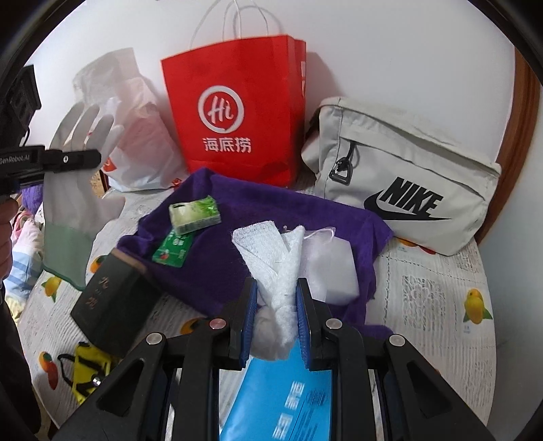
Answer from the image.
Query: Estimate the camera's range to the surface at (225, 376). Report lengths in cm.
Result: 17.8
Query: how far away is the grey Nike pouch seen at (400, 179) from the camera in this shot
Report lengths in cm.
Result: 24.2
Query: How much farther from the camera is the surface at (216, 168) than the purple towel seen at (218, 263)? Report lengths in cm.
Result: 10.5
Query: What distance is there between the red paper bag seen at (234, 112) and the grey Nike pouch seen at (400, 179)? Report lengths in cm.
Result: 26.6
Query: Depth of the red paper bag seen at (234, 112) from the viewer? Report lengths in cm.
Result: 28.6
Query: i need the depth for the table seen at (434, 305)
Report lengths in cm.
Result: 21.4
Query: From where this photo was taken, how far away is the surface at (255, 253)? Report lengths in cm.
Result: 13.5
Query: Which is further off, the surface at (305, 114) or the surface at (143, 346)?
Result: surface at (305, 114)
